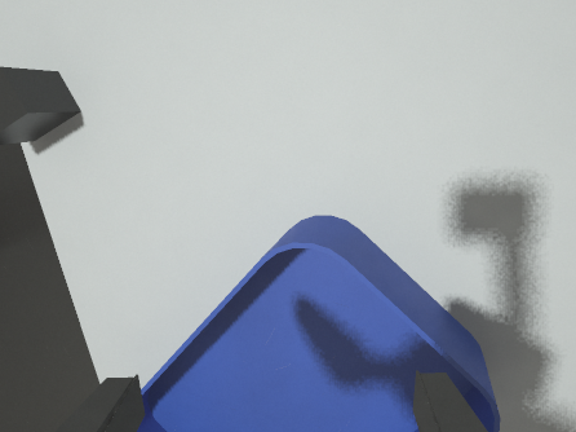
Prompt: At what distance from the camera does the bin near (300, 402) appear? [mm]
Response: 283 mm

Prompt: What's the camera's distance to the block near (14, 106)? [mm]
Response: 241 mm

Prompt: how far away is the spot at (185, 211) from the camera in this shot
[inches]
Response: 10.8 in

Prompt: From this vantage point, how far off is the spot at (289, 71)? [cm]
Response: 23.8 cm

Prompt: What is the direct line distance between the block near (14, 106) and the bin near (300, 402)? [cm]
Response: 23.2 cm

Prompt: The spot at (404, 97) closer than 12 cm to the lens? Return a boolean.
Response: false

